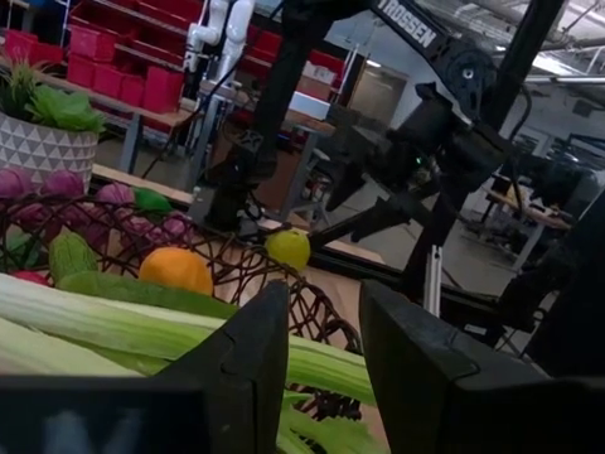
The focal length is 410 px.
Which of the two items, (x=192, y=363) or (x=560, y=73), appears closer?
(x=192, y=363)

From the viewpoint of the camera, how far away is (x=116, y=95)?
2020 millimetres

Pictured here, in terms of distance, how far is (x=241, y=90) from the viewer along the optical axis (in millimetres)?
2348

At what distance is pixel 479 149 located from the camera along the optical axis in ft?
1.685

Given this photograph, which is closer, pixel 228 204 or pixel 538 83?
pixel 228 204

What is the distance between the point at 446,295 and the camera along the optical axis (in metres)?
0.791

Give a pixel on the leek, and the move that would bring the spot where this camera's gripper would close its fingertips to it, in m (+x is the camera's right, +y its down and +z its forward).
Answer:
(37, 320), offset (-0.140, 0.027, 0.089)

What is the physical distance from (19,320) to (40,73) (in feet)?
7.314

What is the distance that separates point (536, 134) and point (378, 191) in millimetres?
5532

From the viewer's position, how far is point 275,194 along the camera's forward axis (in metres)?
2.707

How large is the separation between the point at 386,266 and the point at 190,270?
53.8 centimetres

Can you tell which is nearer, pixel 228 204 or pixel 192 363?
pixel 192 363

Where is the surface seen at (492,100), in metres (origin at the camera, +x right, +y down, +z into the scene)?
(0.304, -0.203, 0.661)

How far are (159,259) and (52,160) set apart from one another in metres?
0.286

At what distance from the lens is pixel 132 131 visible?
2.376 metres

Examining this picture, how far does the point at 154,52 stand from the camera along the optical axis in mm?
3827

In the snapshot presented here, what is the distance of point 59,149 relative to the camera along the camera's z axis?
20.36 inches

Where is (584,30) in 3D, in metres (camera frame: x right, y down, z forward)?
(2.998, -2.087, 4.396)
